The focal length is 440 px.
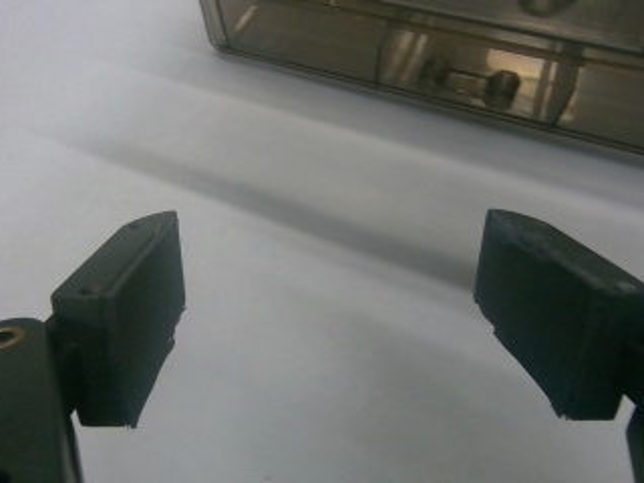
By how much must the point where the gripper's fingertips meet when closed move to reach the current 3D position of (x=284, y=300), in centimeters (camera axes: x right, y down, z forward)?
(-1.5, 1.3, 3.4)

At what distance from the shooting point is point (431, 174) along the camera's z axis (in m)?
0.17

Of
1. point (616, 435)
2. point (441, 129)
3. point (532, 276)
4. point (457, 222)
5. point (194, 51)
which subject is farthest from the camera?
point (194, 51)

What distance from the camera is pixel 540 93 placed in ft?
0.56

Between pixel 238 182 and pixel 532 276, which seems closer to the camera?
pixel 532 276

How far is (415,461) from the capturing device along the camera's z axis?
12.2 cm

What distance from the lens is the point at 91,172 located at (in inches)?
6.87

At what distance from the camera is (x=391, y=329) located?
0.14 m

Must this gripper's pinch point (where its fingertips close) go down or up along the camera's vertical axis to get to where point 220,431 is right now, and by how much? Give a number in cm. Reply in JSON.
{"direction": "down", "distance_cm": 4.9}

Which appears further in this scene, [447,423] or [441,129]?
[441,129]

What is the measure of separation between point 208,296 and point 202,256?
0.63 inches

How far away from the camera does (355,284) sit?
14.9 cm

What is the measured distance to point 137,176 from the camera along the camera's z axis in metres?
0.17

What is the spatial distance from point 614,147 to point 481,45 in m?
0.07

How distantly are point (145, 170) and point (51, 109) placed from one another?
0.06 meters

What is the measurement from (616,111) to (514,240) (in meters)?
0.11

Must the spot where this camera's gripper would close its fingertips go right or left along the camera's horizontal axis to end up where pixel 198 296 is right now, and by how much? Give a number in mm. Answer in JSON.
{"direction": "left", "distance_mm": 45}

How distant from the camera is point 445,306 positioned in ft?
0.48

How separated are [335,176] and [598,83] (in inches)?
3.87

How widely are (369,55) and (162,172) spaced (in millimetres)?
98

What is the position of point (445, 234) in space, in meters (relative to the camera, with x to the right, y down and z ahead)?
(0.044, -0.003, 0.159)

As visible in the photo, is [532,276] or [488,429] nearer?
[532,276]

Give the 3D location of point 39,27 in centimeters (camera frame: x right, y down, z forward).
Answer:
(-15.1, -11.4, 22.4)

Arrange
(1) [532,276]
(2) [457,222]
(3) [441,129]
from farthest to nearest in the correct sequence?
(3) [441,129]
(2) [457,222]
(1) [532,276]

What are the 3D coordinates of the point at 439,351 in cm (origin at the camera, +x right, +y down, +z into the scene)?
(3.6, 3.4, 13.8)

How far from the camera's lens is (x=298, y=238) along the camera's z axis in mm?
158

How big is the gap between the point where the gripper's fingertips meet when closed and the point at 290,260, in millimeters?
44
